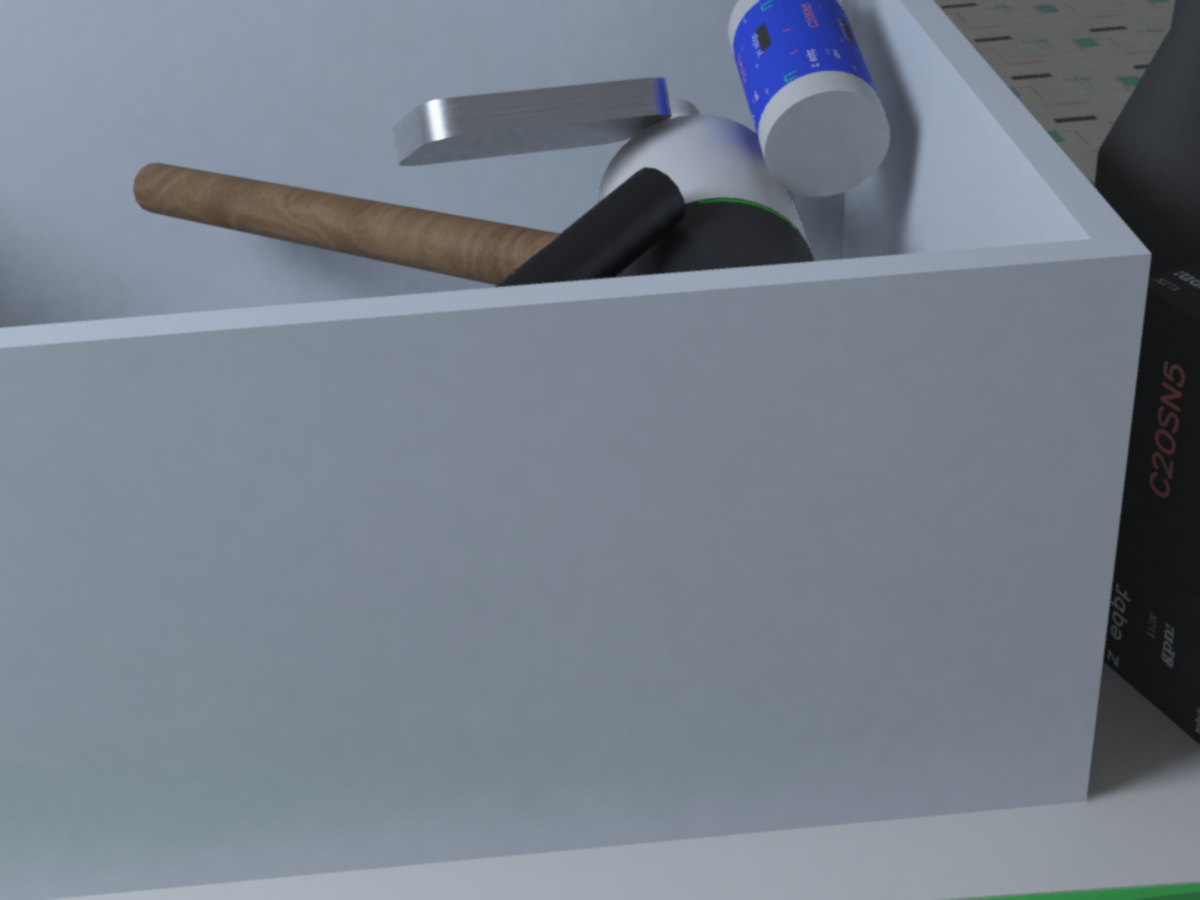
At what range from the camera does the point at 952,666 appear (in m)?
0.600

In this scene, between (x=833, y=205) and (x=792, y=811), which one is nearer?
(x=792, y=811)

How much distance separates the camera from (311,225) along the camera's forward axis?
756mm

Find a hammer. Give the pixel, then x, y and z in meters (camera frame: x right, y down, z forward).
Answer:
[422, 230], at (-0.073, -0.090, 0.709)

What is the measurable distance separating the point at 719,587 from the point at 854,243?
0.380 metres

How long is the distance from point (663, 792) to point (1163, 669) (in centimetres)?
20.5

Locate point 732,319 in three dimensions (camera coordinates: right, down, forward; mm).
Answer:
(40, -40, 525)

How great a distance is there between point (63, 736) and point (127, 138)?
394 millimetres

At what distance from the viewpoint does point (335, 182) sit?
90.0 centimetres

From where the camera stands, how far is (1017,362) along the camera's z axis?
54.1 centimetres

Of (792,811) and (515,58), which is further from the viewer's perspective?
(515,58)

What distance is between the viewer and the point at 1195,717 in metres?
0.657

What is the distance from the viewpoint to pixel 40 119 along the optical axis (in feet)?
2.859

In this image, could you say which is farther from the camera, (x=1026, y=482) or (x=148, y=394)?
(x=1026, y=482)

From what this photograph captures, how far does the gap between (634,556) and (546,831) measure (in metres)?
0.122

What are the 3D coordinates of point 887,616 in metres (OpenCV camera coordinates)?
(0.097, 0.056, 0.587)

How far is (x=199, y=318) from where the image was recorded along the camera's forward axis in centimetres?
52.2

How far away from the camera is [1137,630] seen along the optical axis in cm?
67.8
